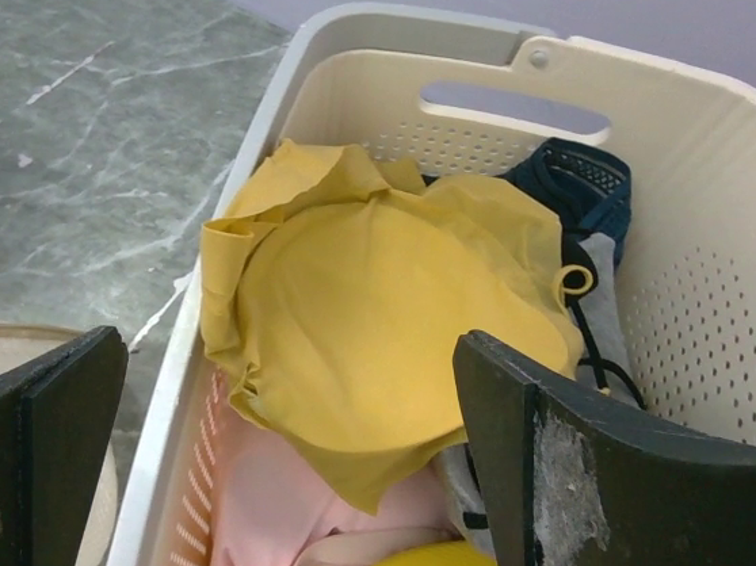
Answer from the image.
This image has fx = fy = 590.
From the hand's current position, the cream perforated plastic basket at column 675, row 83 is to the right.
The horizontal offset in the image from the tool tip to the pale pink garment at column 282, row 516 is 0.006 meters to the left.
The approach depth from the fingertips to the cream perforated plastic basket at column 675, row 83 is about 0.195 meters.
